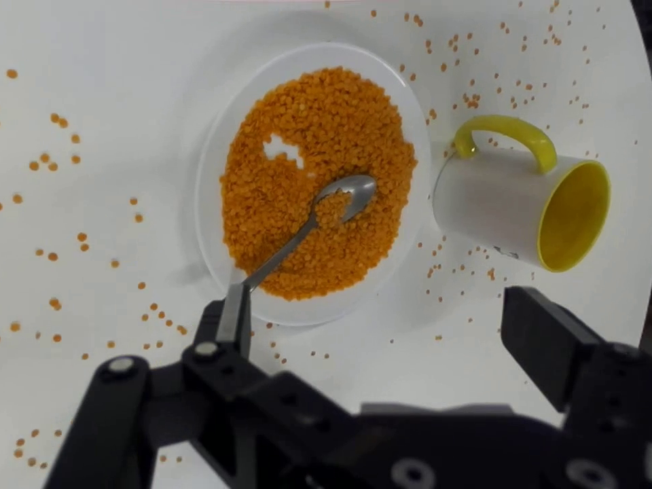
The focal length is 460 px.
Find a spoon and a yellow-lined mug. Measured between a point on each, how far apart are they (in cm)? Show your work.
Spoon: at (358, 184), depth: about 31.9 cm
Yellow-lined mug: at (517, 199), depth: about 31.9 cm
Gap across the image: about 11.0 cm
Depth gap = 31.9 - 31.9 = 0.0 cm
Distance = sqrt(gap across the image^2 + depth gap^2) = sqrt(11.0^2 + 0.0^2) = 11.0 cm
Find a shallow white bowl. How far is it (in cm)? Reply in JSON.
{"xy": [327, 55], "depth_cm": 28.4}
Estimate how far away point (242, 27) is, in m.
0.27
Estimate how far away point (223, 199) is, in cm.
28.4
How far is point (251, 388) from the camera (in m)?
0.10
